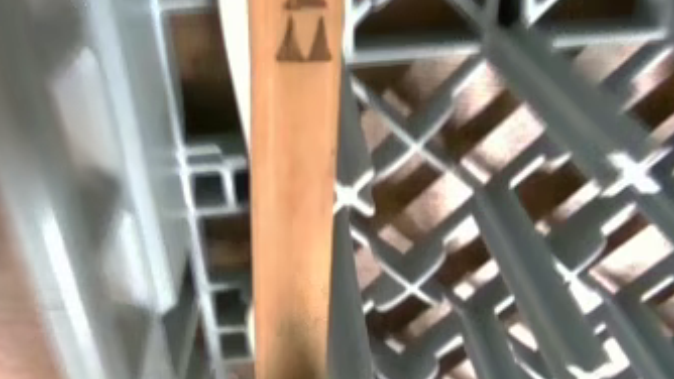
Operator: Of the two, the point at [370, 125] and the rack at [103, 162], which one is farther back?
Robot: point at [370, 125]
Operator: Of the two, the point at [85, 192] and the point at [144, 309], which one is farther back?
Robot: point at [144, 309]
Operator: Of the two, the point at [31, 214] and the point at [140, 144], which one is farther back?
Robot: point at [140, 144]
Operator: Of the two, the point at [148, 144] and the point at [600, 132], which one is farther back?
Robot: point at [148, 144]
